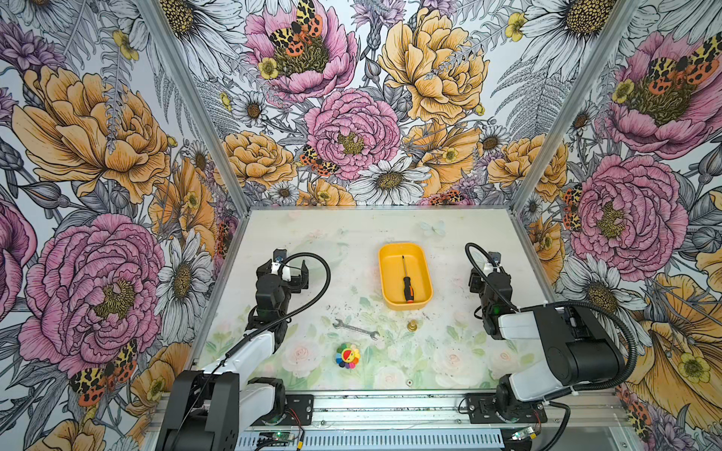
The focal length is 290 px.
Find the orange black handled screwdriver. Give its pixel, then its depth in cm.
(409, 293), 94.2 cm
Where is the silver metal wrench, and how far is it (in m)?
(340, 325), 0.901 m
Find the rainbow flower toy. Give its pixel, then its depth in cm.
(347, 353), 83.2 cm
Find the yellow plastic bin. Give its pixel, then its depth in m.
(417, 264), 1.056 m
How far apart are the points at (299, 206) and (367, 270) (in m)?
0.47
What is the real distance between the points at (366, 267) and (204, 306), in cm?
57.6
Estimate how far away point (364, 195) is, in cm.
123.3
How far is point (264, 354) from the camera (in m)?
0.60
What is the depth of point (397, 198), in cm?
125.5
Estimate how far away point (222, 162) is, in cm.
106.4
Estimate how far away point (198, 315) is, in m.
0.95
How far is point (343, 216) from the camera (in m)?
1.23
